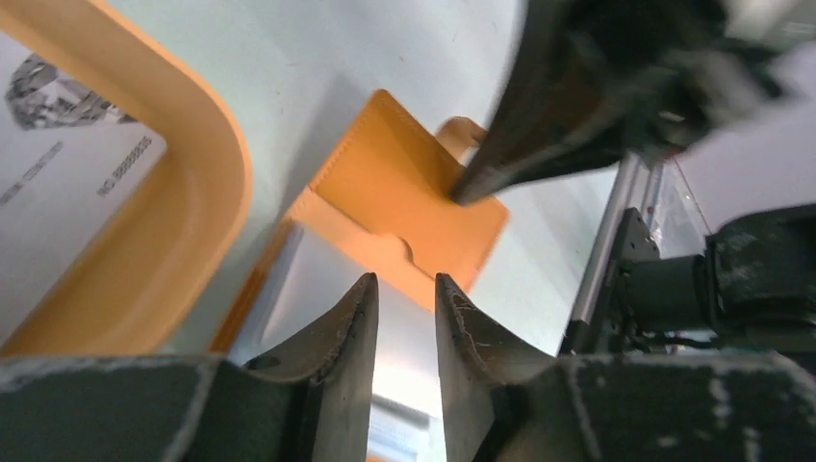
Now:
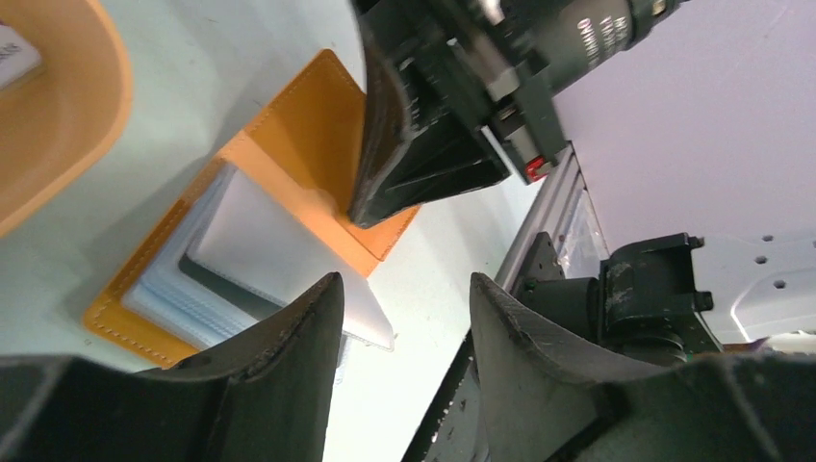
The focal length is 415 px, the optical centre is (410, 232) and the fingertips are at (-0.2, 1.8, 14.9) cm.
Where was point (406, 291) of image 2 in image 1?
[504, 294]
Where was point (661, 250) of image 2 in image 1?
[796, 220]
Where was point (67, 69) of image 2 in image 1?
[189, 150]
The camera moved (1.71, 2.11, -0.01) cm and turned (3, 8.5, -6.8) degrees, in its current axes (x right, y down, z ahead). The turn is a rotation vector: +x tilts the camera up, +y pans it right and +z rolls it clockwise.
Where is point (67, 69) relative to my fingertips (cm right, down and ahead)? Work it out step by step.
In image 1: (189, 150)
Lens distortion: small
Corrected for the turn = (189, 150) rotated by (-3, -8.5, 6.8) degrees = (117, 134)
Disparity in y = 134 − 69 = 65 px
Pixels from centre = 134 − 232 = -98 px
Depth = (focal length × move down − pixels from centre × move ahead) / disparity = (415 × 2.11 − (-98) × (-0.01)) / 65 = (875.65 − 0.98) / 65 = 874.67 / 65 = 13.5 cm
Right of the camera ≈ -11.3 cm
Down from the camera ≈ -5.4 cm
From the fingertips = (right, down, depth) − fingertips = (-11.3, -5.4, 13.5) − (-0.2, 1.8, 14.9) = (-11.1, -7.2, -1.4) cm
Would closing now pinch that exact spot? no
